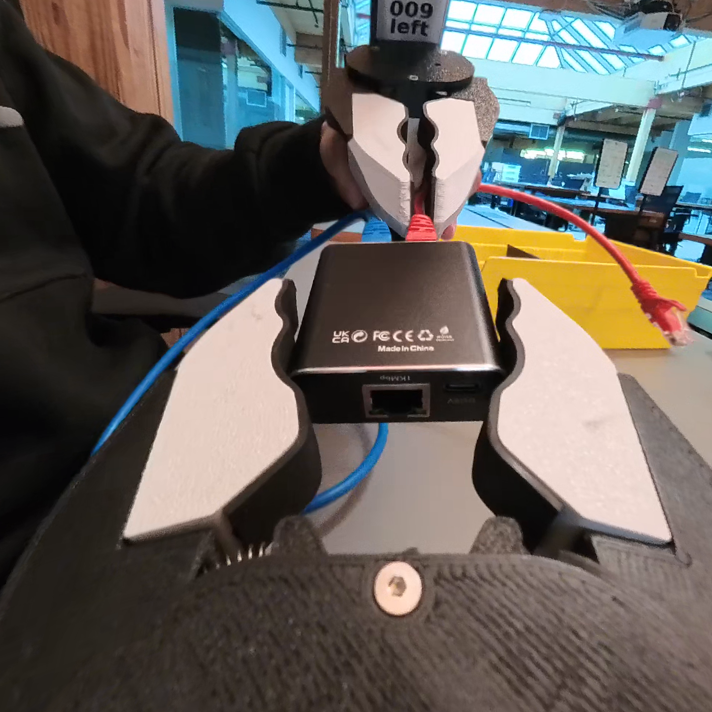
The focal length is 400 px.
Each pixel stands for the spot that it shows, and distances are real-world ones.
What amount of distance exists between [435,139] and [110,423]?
262 mm

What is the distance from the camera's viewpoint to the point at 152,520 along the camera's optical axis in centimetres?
6.8

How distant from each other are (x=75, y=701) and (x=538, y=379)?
8.2 cm

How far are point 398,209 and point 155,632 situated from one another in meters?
0.145

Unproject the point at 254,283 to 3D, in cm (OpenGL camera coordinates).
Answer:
(-6.5, 5.2, -27.4)

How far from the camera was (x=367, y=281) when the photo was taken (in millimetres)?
119

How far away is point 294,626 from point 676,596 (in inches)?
1.93

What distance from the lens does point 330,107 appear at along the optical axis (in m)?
0.186

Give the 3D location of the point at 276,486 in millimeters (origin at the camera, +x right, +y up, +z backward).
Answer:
(-13, -21, -73)

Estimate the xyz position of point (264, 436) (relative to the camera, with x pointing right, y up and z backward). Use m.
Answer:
(-0.016, -0.014, -0.079)

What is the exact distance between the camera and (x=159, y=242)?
0.358 meters

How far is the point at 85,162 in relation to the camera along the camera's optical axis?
1.062ft

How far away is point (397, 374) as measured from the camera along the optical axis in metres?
0.092

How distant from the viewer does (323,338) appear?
0.335 feet

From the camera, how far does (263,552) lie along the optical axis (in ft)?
0.255

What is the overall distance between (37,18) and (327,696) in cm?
103.5

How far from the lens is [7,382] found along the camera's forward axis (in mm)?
229
